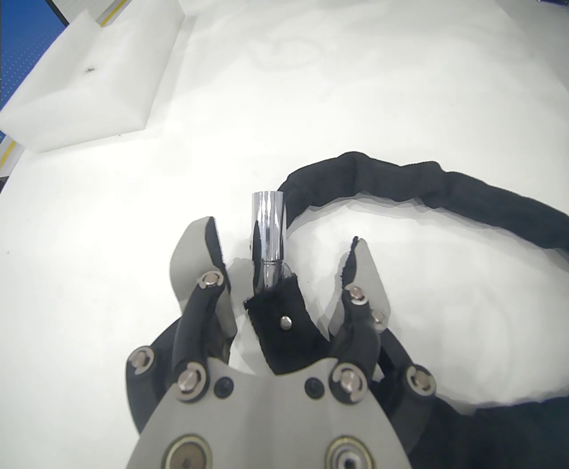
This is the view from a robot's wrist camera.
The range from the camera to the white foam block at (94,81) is 0.175 m.
